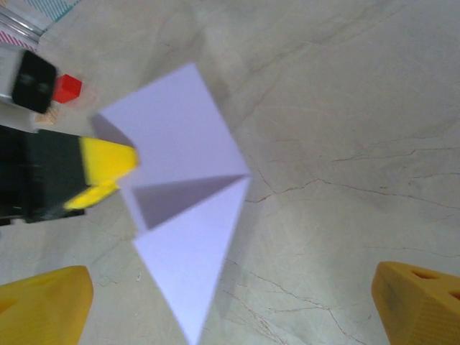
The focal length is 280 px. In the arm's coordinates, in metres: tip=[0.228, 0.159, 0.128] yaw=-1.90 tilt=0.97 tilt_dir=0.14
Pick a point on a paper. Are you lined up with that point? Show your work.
Paper: pixel (184, 194)
Where the gripper would land, going straight down: (329, 280)
Offset right in the image ≈ -0.080 m
Offset up in the image ≈ 0.059 m
Image right, in the arm's axes = (cos(yaw), sin(yaw)) = (cos(-1.90), sin(-1.90)) = (-0.323, -0.946)
Image up, in the arm's axes = (-sin(yaw), cos(yaw)) = (0.946, -0.323)
Move = offset right × image right + offset up × image up = -0.080 × (-0.323, -0.946) + 0.059 × (0.946, -0.323) = (0.082, 0.057) m
Goal = tip + move = (0.228, 0.159) + (0.082, 0.057) = (0.310, 0.216) m
Distance to move = √(0.082² + 0.057²) = 0.100 m
Lined up (within 0.02 m)? 0.100 ≥ 0.02, so no
